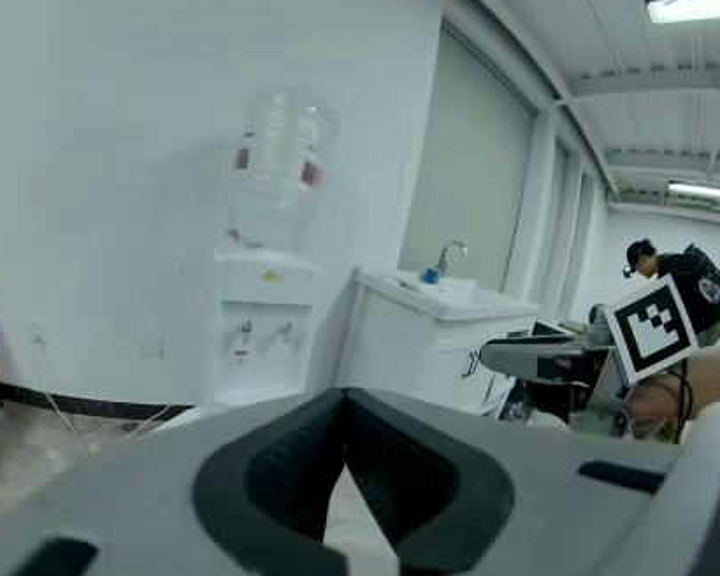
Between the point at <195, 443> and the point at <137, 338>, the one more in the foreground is the point at <195, 443>.
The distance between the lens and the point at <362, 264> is 127cm.
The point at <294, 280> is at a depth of 68cm.
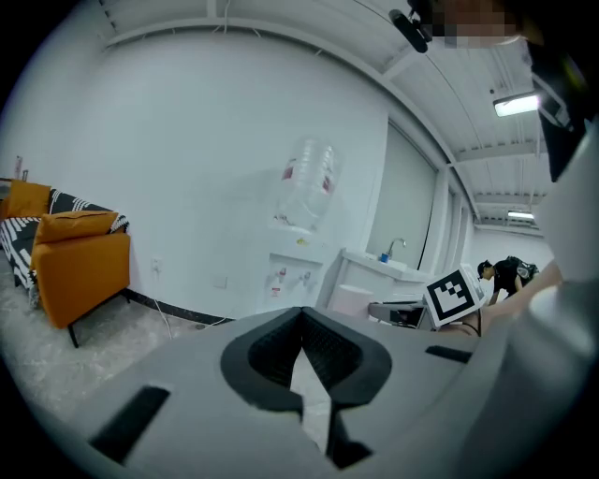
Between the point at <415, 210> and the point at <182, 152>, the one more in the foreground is the point at <182, 152>.
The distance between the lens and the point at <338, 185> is 105cm.
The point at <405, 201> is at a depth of 152cm.
